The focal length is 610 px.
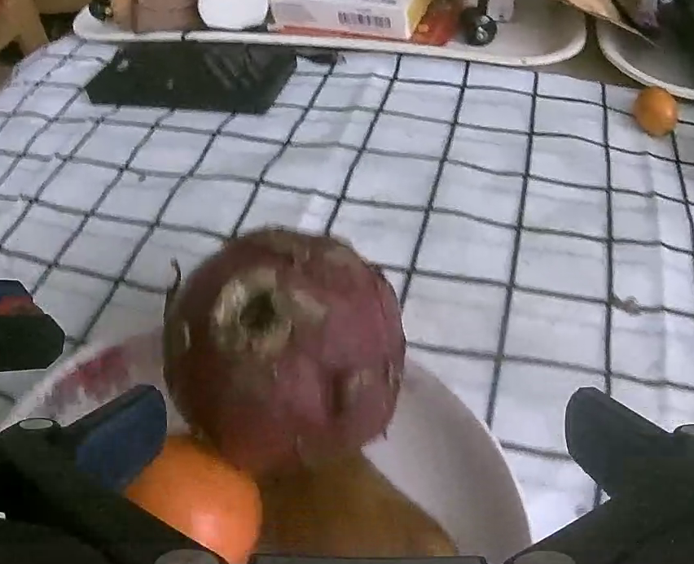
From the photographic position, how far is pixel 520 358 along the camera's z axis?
245 millimetres

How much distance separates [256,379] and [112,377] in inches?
4.07

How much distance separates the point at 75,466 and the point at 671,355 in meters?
0.239

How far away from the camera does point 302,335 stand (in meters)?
0.155

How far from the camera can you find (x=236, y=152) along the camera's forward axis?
13.72 inches

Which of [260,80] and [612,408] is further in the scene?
[260,80]

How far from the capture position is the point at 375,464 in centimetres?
21.3

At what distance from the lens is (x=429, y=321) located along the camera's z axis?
0.263 metres

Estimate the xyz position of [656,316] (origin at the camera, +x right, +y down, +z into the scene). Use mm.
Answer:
(139, 17, 250)

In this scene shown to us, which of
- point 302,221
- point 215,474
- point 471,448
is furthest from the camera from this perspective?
point 302,221

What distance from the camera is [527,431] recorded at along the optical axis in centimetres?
22.4

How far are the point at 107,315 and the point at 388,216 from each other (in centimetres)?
14.8

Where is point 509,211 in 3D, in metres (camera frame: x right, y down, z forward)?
(0.083, -0.036, 0.302)

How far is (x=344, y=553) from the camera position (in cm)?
16.2

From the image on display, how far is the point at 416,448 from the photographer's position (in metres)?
0.209

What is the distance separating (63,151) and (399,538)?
325 mm

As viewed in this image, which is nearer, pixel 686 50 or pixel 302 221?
pixel 302 221

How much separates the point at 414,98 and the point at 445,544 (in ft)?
0.922

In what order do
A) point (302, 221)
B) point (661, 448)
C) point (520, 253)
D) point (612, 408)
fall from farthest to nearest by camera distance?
1. point (302, 221)
2. point (520, 253)
3. point (612, 408)
4. point (661, 448)

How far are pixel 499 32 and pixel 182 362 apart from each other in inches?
14.18

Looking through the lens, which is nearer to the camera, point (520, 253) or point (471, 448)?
point (471, 448)

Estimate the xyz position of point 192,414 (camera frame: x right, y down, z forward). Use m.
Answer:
(-0.044, 0.038, 0.169)

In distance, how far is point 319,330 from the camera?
0.157 m
